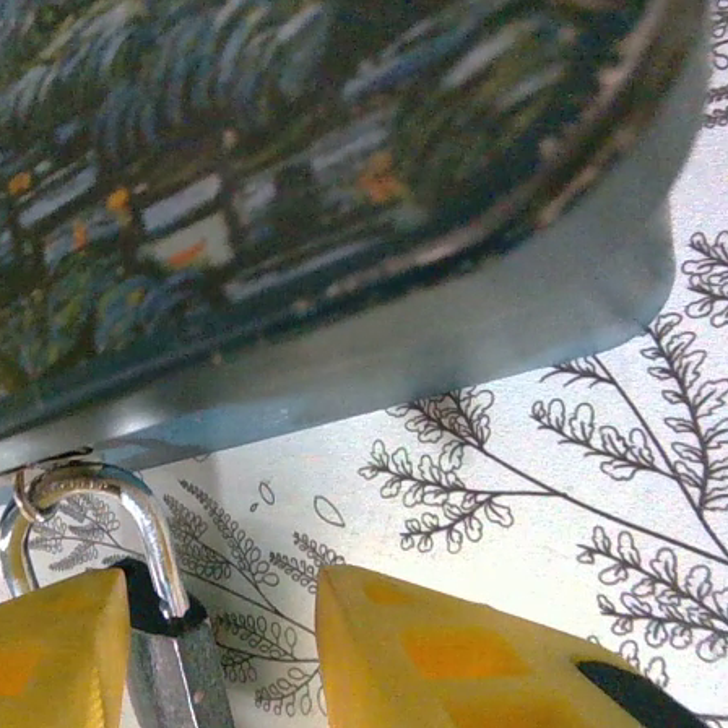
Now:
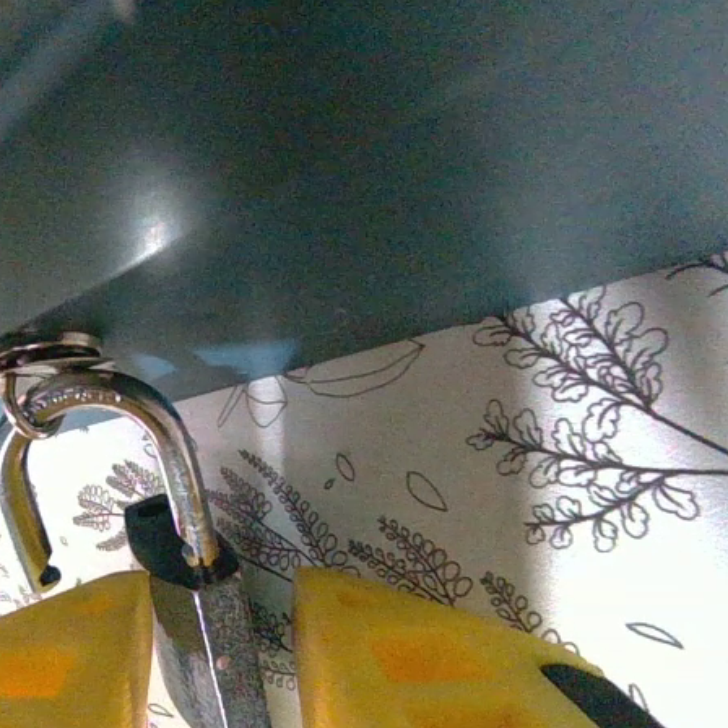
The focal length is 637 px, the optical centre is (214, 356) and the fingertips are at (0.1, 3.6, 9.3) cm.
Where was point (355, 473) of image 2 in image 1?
[274, 498]
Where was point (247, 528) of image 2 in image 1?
[186, 546]
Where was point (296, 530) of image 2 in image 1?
[227, 546]
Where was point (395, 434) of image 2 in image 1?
[305, 467]
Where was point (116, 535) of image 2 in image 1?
[68, 556]
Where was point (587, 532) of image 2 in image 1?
[442, 538]
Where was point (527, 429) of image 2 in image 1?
[401, 463]
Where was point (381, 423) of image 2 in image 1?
[294, 458]
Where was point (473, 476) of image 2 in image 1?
[363, 499]
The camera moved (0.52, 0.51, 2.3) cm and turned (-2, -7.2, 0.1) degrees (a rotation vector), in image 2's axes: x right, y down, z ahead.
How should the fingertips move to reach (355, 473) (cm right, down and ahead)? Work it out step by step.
Same point in image 1: (274, 498)
Lens distortion: small
Without the rotation = (274, 498) rotated by (2, 7.2, -0.1) degrees = (356, 477)
Disparity in y = 477 - 473 = 4 px, too small to triangulate
Depth ~ 9.6 cm
Right of the camera = (x - centre x) * depth / focal length = (355 - 214) * 9.6 / 637 = 2.1 cm
Down from the camera = (y - centre y) * depth / focal length = (473 - 356) * 9.6 / 637 = 1.8 cm
From the fingertips = (right, down, depth) - fingertips = (2.1, 1.8, 9.6) - (0.1, 3.6, 9.3) = (2.0, -1.8, 0.3) cm
Between the fingers? maybe
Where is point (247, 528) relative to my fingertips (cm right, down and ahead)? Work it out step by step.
Same point in image 1: (186, 546)
Lens distortion: small
Without the rotation = (186, 546) rotated by (2, 7.2, -0.1) degrees = (266, 522)
Disparity in x = 266 - 247 = 19 px
Pixels from centre = 266 - 214 = 52 px
Depth = (focal length * move right - pixels from centre * move ahead) / disparity = (637 * 0.52 - 52 * 2.3) / 19 = (331.24 - 119.6) / 19 = 211.64 / 19 = 11.1 cm
Right of the camera = (x - centre x) * depth / focal length = (247 - 214) * 11.1 / 637 = 0.6 cm
Down from the camera = (y - centre y) * depth / focal length = (528 - 356) * 11.1 / 637 = 3.0 cm
From the fingertips = (right, down, depth) - fingertips = (0.6, 3.0, 11.1) - (0.1, 3.6, 9.3) = (0.5, -0.6, 1.8) cm
Between the fingers? no
